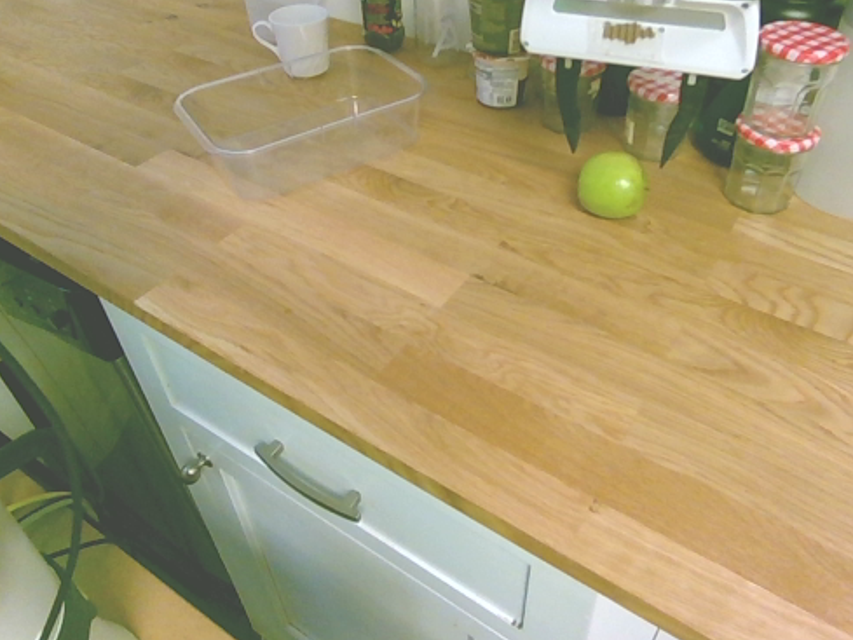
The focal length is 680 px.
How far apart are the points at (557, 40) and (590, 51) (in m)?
0.030
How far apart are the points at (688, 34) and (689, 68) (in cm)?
3.0
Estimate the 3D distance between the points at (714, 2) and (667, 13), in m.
0.037
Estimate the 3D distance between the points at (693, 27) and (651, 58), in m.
0.042
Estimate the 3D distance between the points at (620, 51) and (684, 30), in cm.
5.5
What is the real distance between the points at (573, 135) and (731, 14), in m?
0.175
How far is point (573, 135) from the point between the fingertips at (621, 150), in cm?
4.9
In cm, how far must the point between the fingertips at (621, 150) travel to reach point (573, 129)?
5.2
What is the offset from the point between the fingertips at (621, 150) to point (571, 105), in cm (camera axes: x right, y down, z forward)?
-5.1, -4.0, -1.9
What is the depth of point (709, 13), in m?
0.542
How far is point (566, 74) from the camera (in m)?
0.620
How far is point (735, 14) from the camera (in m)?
0.532
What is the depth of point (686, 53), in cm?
56.3
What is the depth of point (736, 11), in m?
0.529
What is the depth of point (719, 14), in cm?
54.0
